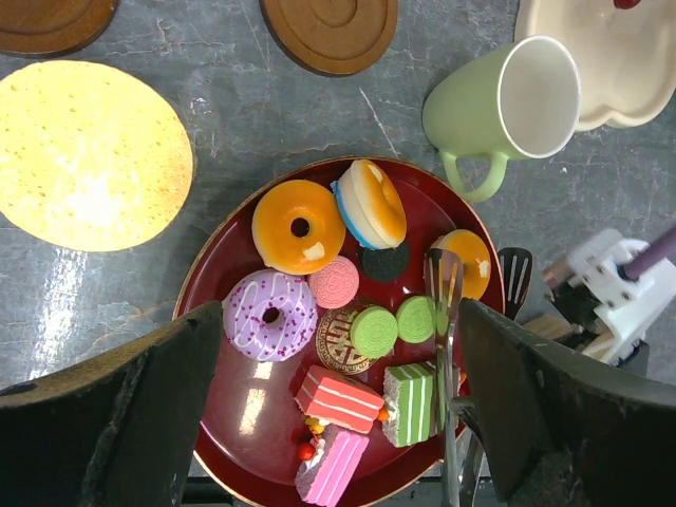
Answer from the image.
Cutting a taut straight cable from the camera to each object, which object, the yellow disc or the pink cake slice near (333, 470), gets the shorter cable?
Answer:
the yellow disc
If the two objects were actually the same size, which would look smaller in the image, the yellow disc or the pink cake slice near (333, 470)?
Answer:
the pink cake slice
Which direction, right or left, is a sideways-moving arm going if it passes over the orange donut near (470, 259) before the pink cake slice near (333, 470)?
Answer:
left
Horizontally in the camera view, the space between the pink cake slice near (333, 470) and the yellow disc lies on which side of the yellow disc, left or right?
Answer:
right
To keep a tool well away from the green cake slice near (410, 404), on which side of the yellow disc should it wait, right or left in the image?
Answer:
left
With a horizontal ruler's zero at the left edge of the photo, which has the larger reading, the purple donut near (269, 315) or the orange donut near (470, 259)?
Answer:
the orange donut
